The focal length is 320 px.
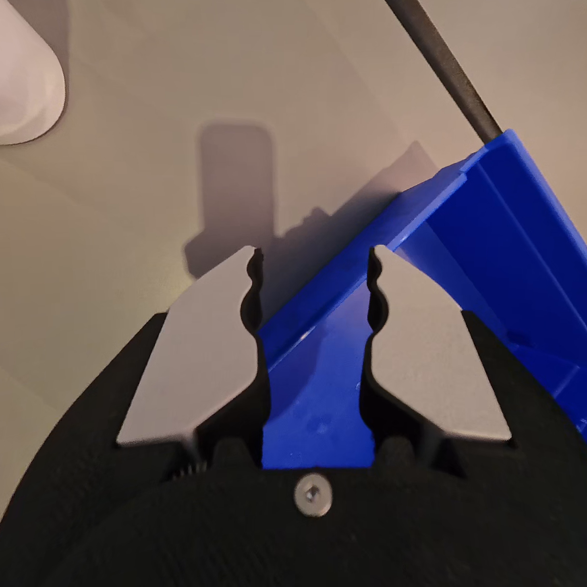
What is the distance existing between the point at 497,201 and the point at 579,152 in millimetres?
191

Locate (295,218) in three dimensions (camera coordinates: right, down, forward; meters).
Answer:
(0.002, -0.058, 0.236)

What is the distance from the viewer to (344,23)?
21.8 centimetres

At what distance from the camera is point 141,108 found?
0.206 m

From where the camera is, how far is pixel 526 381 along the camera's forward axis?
71 millimetres

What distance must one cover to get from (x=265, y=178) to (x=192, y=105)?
0.065 metres

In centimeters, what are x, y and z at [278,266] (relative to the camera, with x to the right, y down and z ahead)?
(-1.0, -2.3, 24.0)

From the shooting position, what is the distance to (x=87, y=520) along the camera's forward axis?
0.057m

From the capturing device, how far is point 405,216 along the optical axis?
16.8cm

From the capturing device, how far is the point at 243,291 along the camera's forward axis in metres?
0.104

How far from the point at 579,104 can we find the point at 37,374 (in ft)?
1.586

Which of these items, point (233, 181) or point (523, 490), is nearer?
point (523, 490)

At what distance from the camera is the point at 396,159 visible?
0.243 metres

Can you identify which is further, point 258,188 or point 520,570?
point 258,188

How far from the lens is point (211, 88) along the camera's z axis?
0.211 metres

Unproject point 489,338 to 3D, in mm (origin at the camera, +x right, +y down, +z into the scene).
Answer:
(51, 11, 82)

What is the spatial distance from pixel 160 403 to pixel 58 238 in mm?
190

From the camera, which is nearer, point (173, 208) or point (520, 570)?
point (520, 570)

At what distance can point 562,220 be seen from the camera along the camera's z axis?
162 mm

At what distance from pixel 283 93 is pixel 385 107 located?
8.0cm

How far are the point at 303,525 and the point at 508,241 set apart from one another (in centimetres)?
21.9
